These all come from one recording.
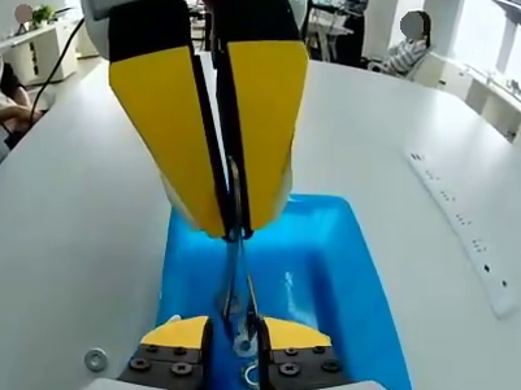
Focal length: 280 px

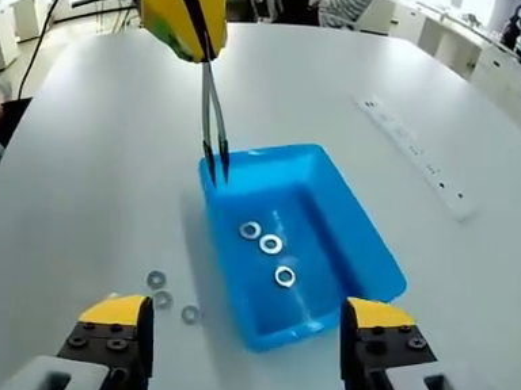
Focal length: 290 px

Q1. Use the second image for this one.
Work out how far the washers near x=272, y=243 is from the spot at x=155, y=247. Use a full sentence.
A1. Between the washers near x=272, y=243 and the spot at x=155, y=247, the distance is 4.1 inches.

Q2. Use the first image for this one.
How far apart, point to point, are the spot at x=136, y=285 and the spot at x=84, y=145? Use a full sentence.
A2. A straight line from the spot at x=136, y=285 to the spot at x=84, y=145 would be 8.6 inches long.

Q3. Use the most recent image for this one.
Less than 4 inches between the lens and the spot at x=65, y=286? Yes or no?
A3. no

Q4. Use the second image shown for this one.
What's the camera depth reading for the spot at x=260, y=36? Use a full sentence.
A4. The camera sees the spot at x=260, y=36 at a depth of 25.4 inches.

